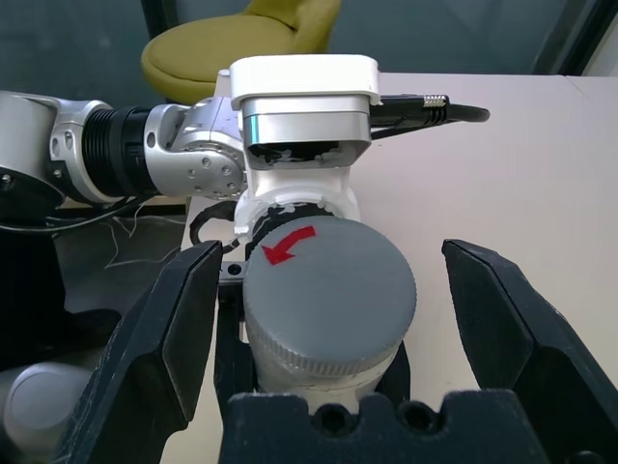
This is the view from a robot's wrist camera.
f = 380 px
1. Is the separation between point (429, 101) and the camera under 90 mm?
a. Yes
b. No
b
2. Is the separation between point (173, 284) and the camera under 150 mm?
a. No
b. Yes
b
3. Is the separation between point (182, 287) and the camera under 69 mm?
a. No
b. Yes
a
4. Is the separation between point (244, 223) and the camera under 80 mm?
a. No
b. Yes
a
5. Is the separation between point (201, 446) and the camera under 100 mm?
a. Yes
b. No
b
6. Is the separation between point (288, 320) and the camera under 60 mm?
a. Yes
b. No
b
